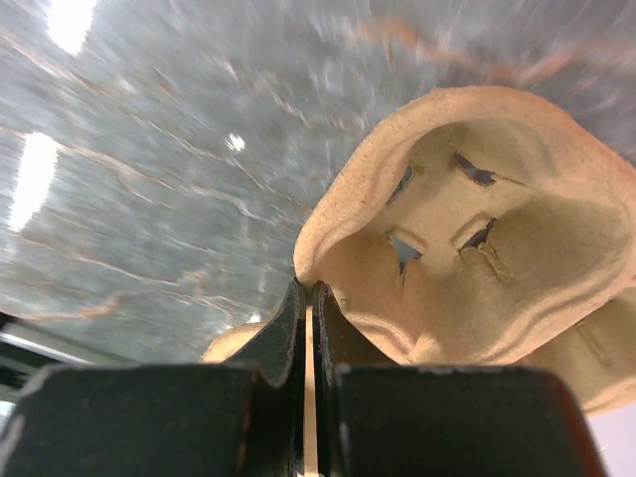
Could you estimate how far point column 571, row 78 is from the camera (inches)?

6.0 in

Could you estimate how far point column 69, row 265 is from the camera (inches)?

9.0 in

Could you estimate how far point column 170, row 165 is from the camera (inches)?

7.2 in

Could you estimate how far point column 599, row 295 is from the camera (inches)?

5.1 in

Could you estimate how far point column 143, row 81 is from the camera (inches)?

6.3 in

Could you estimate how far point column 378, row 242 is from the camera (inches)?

6.5 in

